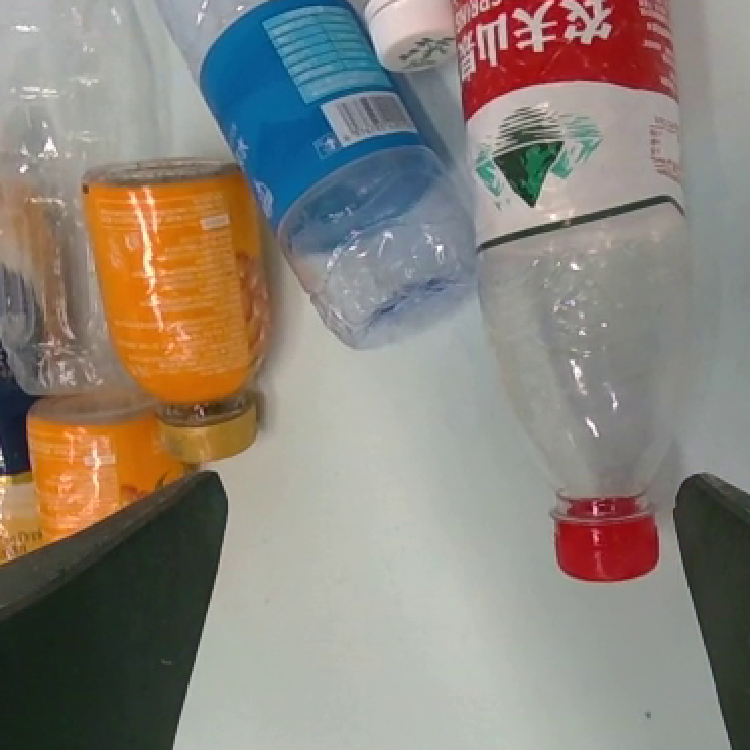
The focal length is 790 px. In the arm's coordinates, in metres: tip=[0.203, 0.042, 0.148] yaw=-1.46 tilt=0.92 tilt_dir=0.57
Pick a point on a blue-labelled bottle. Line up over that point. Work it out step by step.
Blue-labelled bottle: pixel (361, 206)
Where the gripper would land: (608, 431)
Gap right in the picture: about -0.074 m
Gap up in the picture: about 0.067 m
Picture right, in the arm's axes = (cos(yaw), sin(yaw)) = (cos(-1.46), sin(-1.46)) = (0.111, -0.994)
Picture up, in the arm's axes = (-sin(yaw), cos(yaw)) = (0.994, 0.111)
Move = gap right * picture right + gap up * picture up = -0.074 * (0.111, -0.994) + 0.067 * (0.994, 0.111) = (0.058, 0.081) m
New position = tip + move = (0.203, 0.042) + (0.058, 0.081) = (0.261, 0.123) m
Length of the move = sqrt(0.058^2 + 0.081^2) = 0.100 m
Already lined up (within 0.02 m)? 0.100 >= 0.02, so no
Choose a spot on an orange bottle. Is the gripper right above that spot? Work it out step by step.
Orange bottle: pixel (174, 226)
Where the gripper would land: (608, 431)
Gap right in the picture: about -0.151 m
Gap up in the picture: about 0.066 m
Picture right, in the arm's axes = (cos(yaw), sin(yaw)) = (cos(-1.46), sin(-1.46)) = (0.111, -0.994)
Picture up, in the arm's axes = (-sin(yaw), cos(yaw)) = (0.994, 0.111)
Move = gap right * picture right + gap up * picture up = -0.151 * (0.111, -0.994) + 0.066 * (0.994, 0.111) = (0.049, 0.157) m
New position = tip + move = (0.203, 0.042) + (0.049, 0.157) = (0.252, 0.199) m
Length of the move = sqrt(0.049^2 + 0.157^2) = 0.164 m
Lined up (within 0.02 m)? 0.164 >= 0.02, so no
